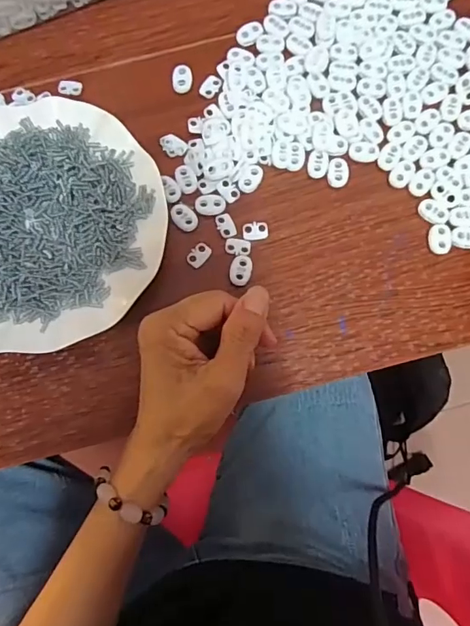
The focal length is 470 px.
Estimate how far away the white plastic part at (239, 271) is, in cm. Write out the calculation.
Endpoints: (240, 255), (240, 287)
True span ≈ 2.4 cm
Span in pixels = 287 - 255 = 32 px
Depth = focal length × true span / span in pixels = 470 × 2.4 / 32 = 35.2 cm
